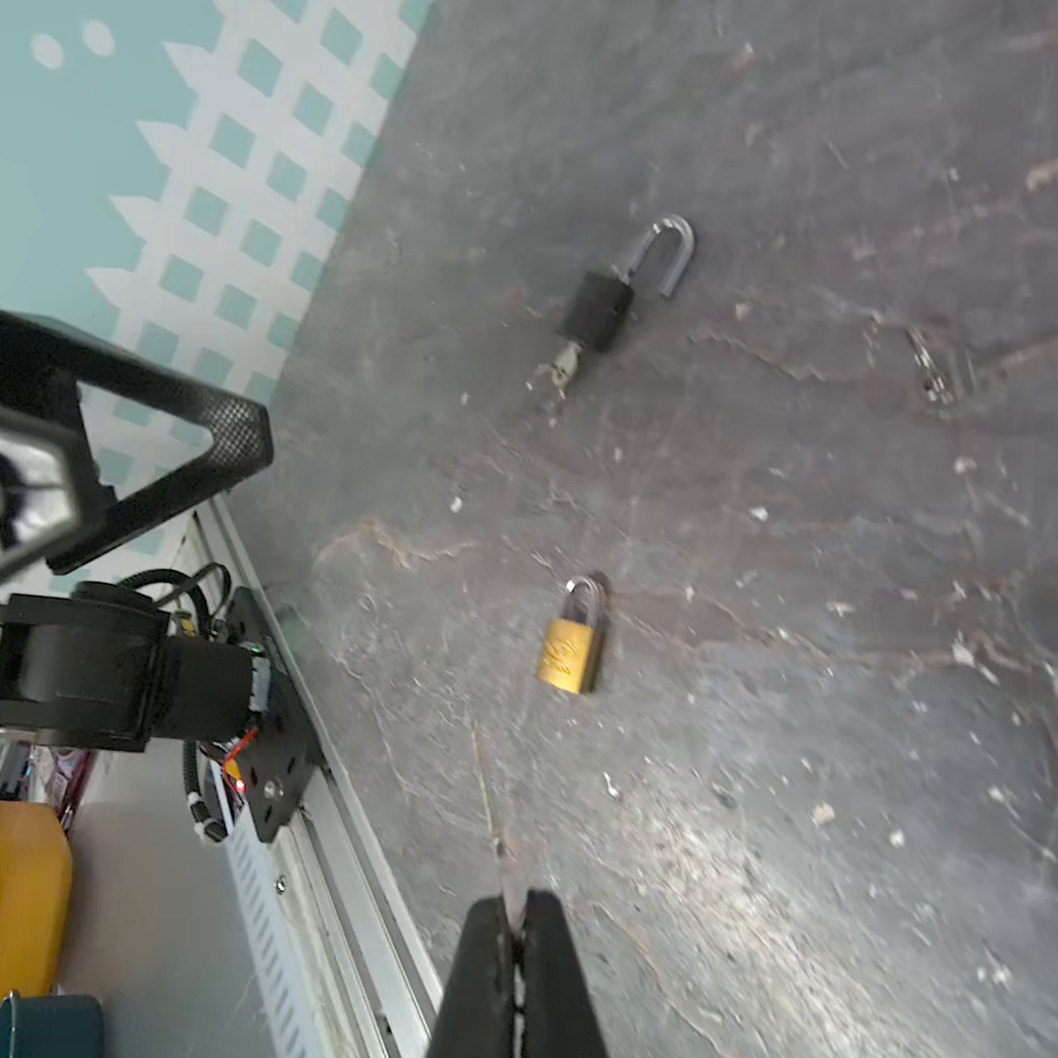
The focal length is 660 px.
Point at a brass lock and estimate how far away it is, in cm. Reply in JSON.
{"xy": [570, 656], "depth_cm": 25.4}
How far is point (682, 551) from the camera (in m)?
0.24
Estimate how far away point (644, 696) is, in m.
0.24
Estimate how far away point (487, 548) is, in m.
0.33
